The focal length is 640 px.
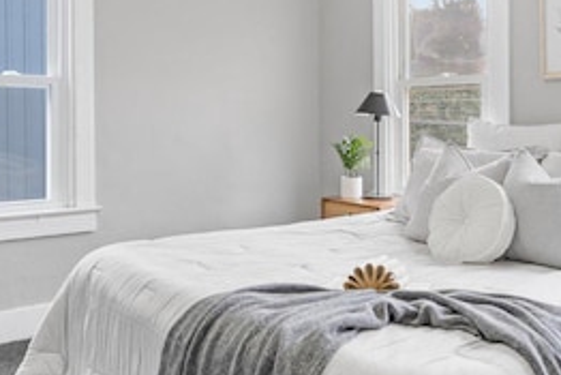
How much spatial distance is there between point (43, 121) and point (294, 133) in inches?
70.1

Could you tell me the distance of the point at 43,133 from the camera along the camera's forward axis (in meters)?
3.84

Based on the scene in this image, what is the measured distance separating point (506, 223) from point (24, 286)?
108 inches

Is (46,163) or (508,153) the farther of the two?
(46,163)

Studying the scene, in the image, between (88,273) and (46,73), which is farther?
(46,73)

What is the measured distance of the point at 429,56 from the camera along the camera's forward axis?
13.6 feet

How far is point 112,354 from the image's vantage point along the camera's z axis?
208 centimetres

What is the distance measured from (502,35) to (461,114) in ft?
1.94

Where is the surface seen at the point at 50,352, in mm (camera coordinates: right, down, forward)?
(-811, 574, 2360)

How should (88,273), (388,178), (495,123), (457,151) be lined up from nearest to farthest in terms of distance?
(88,273)
(457,151)
(495,123)
(388,178)

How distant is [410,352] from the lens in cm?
136

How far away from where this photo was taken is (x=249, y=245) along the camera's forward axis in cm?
248

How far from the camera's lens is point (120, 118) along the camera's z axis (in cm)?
396

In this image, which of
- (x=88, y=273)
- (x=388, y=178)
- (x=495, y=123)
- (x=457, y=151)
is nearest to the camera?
(x=88, y=273)

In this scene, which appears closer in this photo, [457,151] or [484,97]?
[457,151]

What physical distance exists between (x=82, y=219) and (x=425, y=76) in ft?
7.68

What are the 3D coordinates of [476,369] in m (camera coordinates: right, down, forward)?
(0.39, 0.36, 1.29)

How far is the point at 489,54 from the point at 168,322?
262 cm

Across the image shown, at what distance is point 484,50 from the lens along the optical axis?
377 cm

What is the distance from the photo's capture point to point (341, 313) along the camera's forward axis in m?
1.55

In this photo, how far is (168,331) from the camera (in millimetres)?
1840

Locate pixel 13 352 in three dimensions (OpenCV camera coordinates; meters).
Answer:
(-1.39, 0.85, 3.50)

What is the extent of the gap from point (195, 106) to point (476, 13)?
1.90 metres
